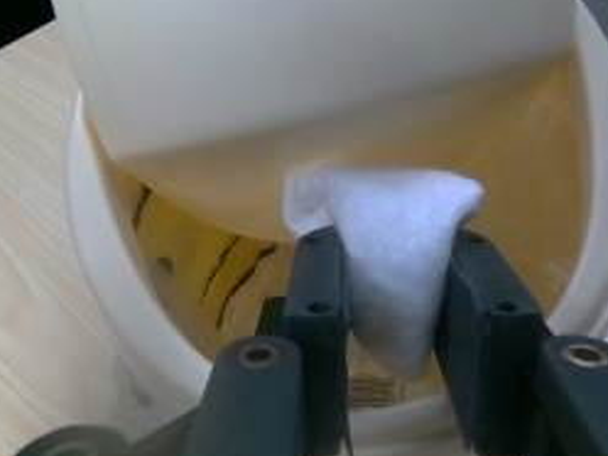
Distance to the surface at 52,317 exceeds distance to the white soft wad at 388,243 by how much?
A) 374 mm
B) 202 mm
B)
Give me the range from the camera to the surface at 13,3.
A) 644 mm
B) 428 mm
A)
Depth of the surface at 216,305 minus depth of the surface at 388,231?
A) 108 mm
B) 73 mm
A)
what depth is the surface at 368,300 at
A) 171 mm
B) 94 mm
B)
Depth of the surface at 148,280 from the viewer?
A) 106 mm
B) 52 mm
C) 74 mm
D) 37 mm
A)
